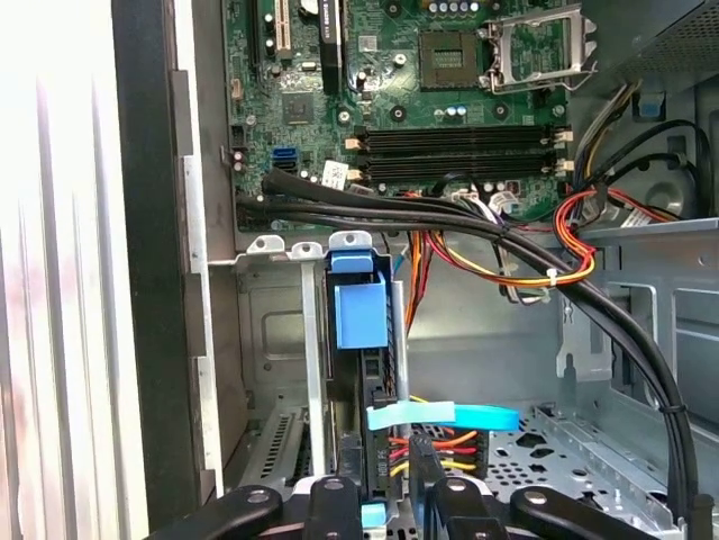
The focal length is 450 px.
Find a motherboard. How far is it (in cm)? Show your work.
Location: (365, 96)
Opposite edges: (228, 109), (565, 109)
Span in pixels = 565 - 228 = 337 px
Real span ~ 24.4 cm
Distance from the camera = focal length * real span / span in pixels = 450 * 24.4 / 337 = 32.6 cm
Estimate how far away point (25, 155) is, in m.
0.325
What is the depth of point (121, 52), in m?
0.158
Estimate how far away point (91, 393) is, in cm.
33.4
